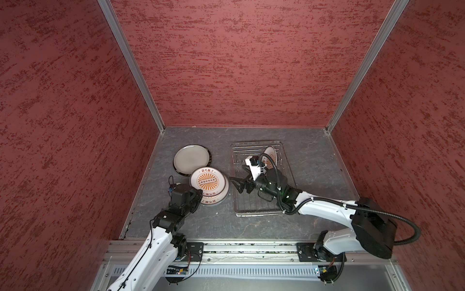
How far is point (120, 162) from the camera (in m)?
0.842
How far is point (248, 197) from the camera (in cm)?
91.8
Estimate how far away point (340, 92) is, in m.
1.071
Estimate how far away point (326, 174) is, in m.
1.020
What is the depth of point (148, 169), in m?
1.075
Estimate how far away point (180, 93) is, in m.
1.076
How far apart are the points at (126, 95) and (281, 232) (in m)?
1.014
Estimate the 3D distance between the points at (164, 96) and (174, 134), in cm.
25.6
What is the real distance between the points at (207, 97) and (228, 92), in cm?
13.6
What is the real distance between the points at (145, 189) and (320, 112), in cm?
117.9
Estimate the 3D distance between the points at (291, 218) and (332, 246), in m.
0.253
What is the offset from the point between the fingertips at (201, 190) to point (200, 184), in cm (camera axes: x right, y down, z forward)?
-0.7, -2.4, 2.2
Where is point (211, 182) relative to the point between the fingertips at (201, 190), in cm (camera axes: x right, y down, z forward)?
4.0, -2.6, 4.9
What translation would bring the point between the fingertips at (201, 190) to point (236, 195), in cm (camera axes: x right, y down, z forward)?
16.9, 3.9, 6.2
